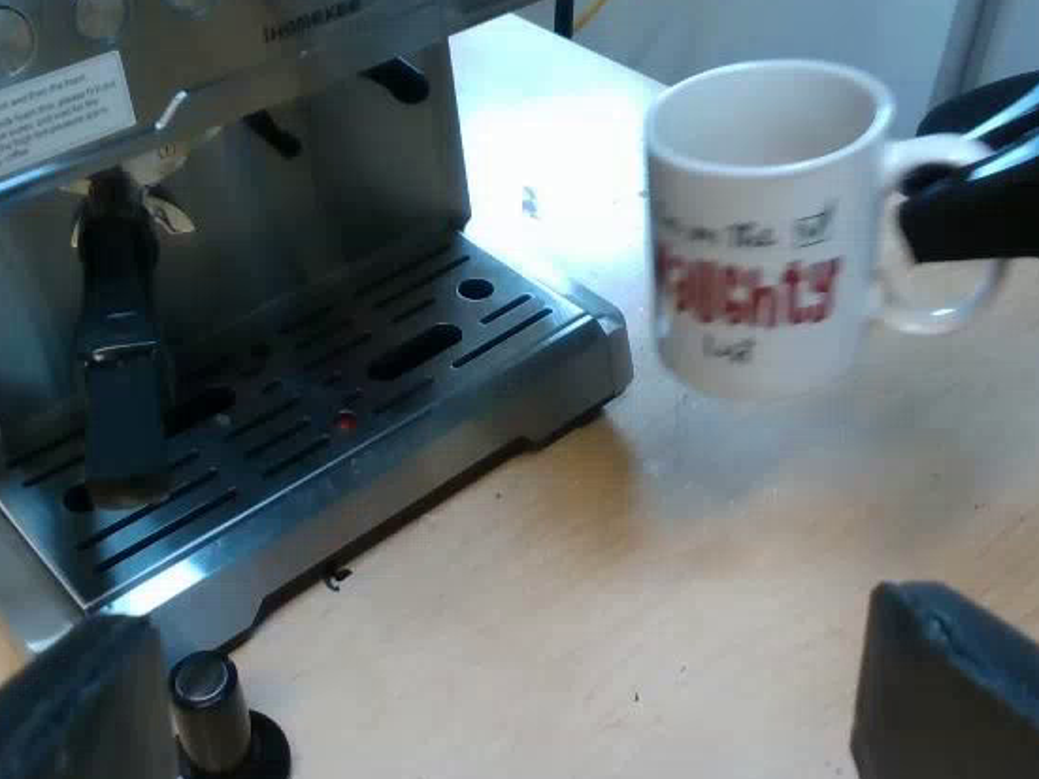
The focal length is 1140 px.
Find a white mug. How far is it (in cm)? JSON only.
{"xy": [764, 227], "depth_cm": 36.8}
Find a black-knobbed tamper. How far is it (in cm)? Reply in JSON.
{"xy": [217, 738], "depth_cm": 41.0}
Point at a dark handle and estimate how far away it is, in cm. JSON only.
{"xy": [114, 380], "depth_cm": 32.9}
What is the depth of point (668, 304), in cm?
41.4
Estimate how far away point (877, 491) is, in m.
0.565
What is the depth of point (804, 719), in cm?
47.0
